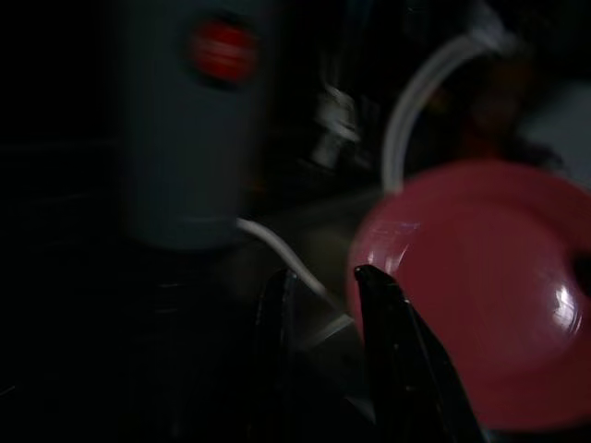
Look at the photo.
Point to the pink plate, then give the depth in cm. (481, 286), 25.1 cm
